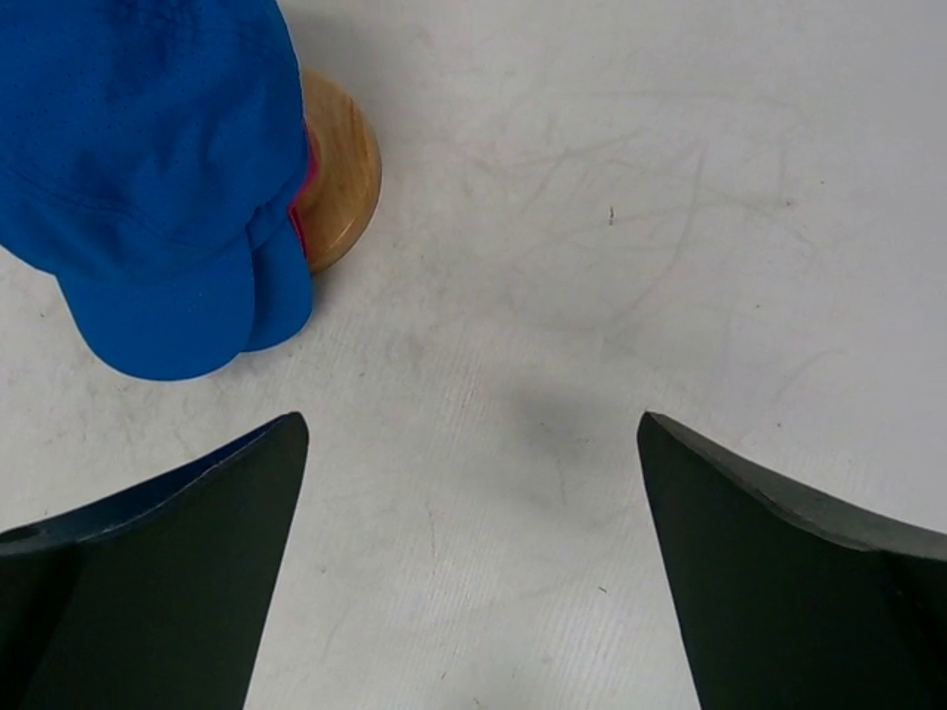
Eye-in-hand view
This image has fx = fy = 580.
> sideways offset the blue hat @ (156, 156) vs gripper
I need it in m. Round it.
Roughly 0.13 m to the left.
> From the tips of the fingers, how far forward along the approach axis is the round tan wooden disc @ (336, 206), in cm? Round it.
Approx. 25 cm.
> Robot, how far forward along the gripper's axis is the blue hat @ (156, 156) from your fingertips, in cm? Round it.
About 13 cm, forward only.
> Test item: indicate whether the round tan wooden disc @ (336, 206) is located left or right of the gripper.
My answer: left.
